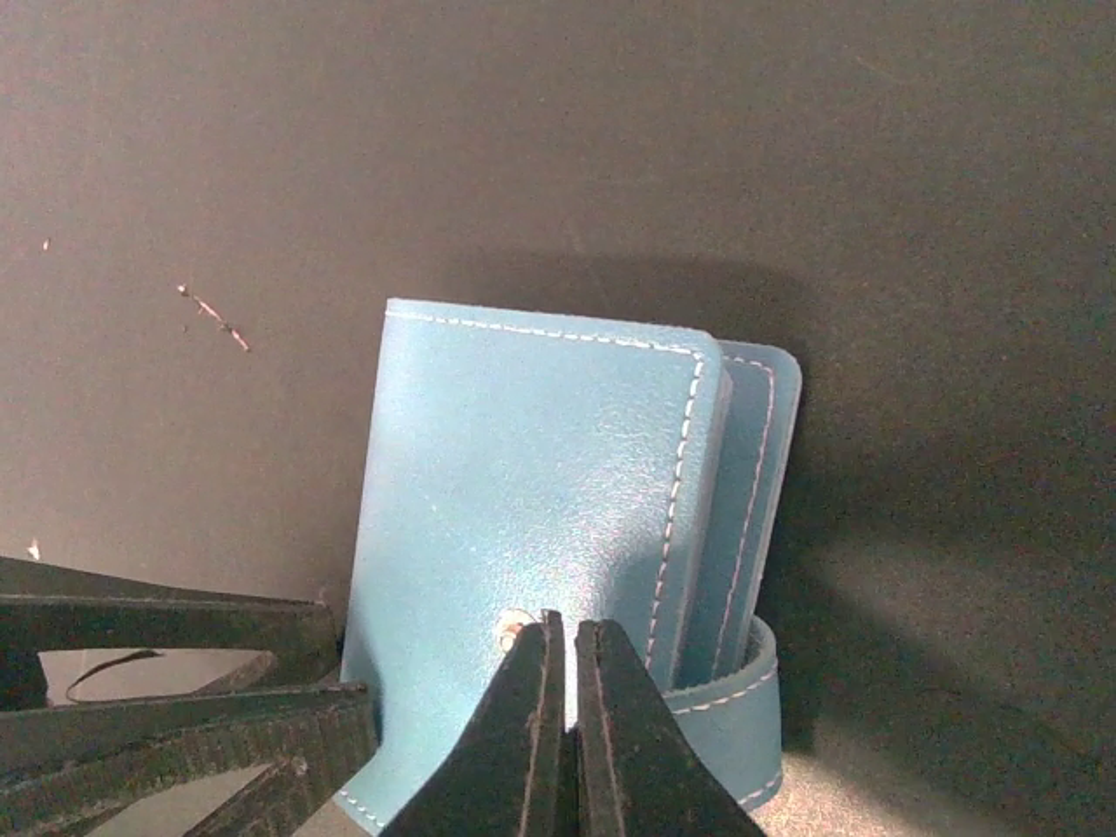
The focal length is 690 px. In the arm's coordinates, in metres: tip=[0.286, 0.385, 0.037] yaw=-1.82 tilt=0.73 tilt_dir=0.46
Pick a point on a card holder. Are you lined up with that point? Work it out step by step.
Card holder: at (525, 506)
Going straight down, the gripper lands at: (570, 658)
Offset right in the image ≈ -0.014 m
Offset up in the image ≈ 0.021 m
Image right, in the arm's axes = (cos(yaw), sin(yaw)) = (cos(-1.82), sin(-1.82)) = (-0.247, -0.969)
Image up, in the arm's axes = (-sin(yaw), cos(yaw)) = (0.969, -0.247)
Move = offset right * image right + offset up * image up = -0.014 * (-0.247, -0.969) + 0.021 * (0.969, -0.247) = (0.024, 0.008) m
New position = tip + move = (0.286, 0.385) + (0.024, 0.008) = (0.310, 0.393) m
Distance to move = sqrt(0.024^2 + 0.008^2) = 0.025 m
Lined up (within 0.02 m)? 0.025 >= 0.02, so no
